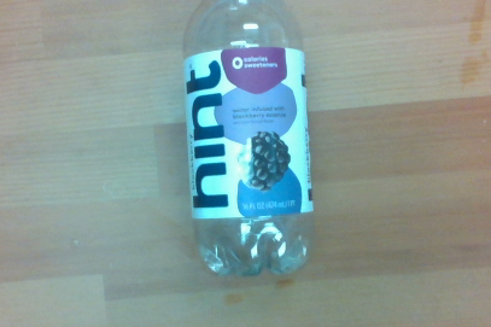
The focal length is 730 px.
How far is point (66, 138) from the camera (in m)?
0.404
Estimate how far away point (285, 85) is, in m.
0.356
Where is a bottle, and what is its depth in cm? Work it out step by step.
Position in the image: (244, 65)
Edge pixels: (185, 90), (305, 83)
Apparent size = √((305 - 185)² + (90 - 83)²) = 120 px
Physical size ≈ 6.0 cm
Distance = focal length · physical size / apparent size = 730 · 6.0 / 120 = 36.5 cm
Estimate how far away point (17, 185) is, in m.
0.404
